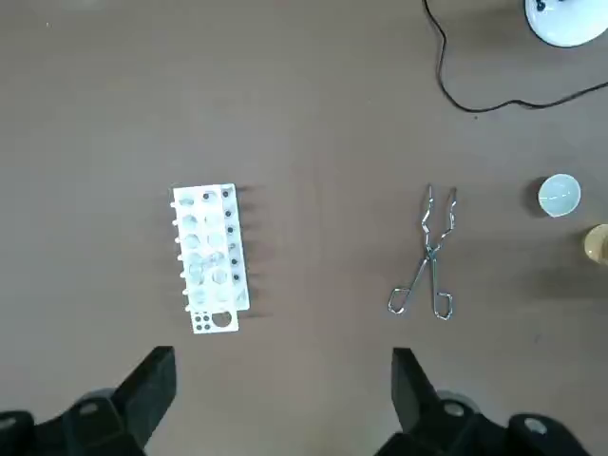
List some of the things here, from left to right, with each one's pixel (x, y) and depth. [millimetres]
- small white cup: [559, 196], 584 mm
- black cable: [576, 95], 579 mm

